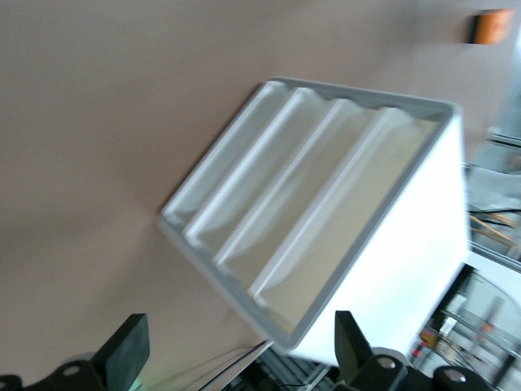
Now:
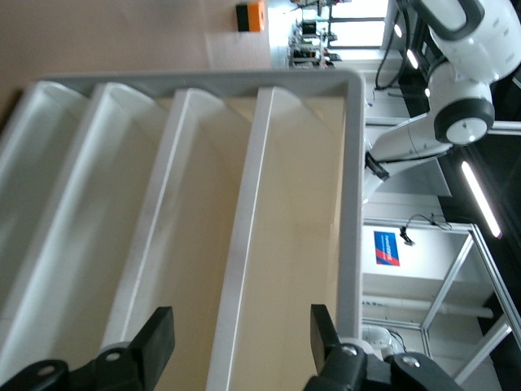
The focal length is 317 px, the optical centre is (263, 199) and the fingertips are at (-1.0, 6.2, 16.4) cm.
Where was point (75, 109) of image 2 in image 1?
[283, 99]
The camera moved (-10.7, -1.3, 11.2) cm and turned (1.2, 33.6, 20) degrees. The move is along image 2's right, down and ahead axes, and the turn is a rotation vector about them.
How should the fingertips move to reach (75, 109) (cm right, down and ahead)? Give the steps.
In image 1: (283, 99)
Lens distortion: small, but the shift is too small to rely on once the turn is undone
Depth ≈ 27.1 cm
Right of the camera ≈ -16.3 cm
Down from the camera ≈ -7.8 cm
Offset = (right, down, depth) - fingertips = (-16.3, -7.8, 27.1) - (-1.0, 6.2, 16.4) = (-15.3, -14.0, 10.7) cm
Between the fingers? no
